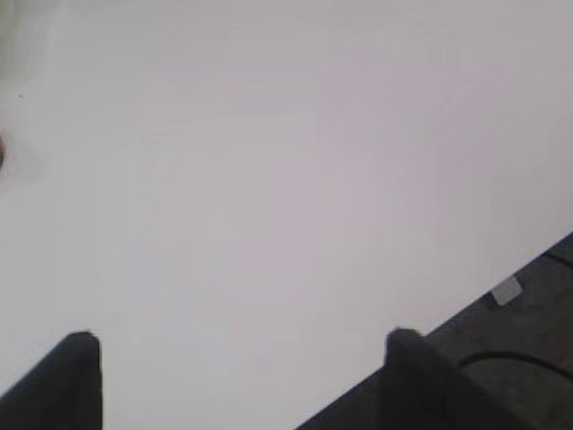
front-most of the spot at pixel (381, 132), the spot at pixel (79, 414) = the spot at pixel (79, 414)
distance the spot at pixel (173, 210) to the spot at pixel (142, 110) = 0.093 m
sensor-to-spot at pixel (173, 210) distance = 0.502 m
